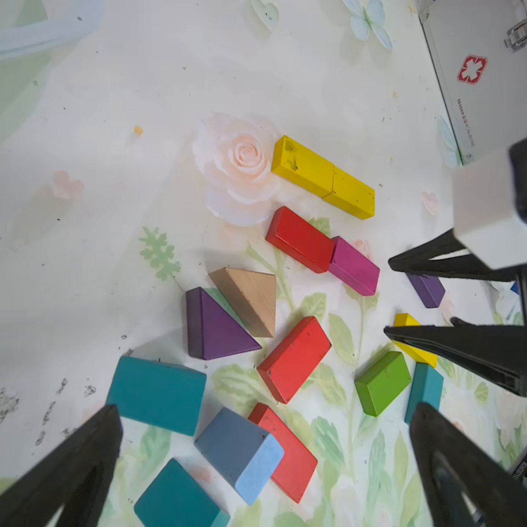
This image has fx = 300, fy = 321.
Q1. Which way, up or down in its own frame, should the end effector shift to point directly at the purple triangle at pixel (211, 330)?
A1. down

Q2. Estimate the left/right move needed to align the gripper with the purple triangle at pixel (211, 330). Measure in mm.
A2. 36 mm left

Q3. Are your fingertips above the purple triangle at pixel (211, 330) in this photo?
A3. no

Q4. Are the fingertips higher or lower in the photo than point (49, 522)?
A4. higher

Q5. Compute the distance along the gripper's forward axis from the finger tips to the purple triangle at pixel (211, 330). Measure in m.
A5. 0.079 m

